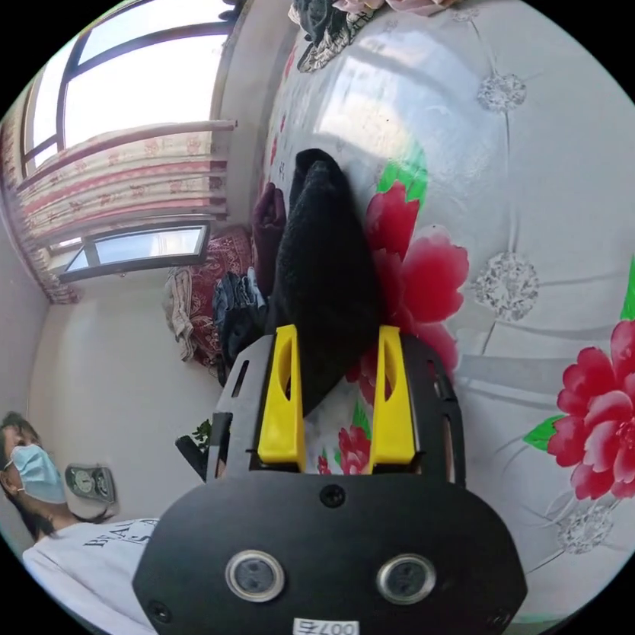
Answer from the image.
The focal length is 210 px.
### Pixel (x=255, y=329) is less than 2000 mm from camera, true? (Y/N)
Y

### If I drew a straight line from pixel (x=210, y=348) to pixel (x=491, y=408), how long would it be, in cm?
151.2 cm

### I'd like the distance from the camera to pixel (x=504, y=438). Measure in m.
0.072 m

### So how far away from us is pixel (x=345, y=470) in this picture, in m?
0.254 m

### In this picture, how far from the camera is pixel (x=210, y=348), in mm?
1343 mm

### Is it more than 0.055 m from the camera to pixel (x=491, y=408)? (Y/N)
Y

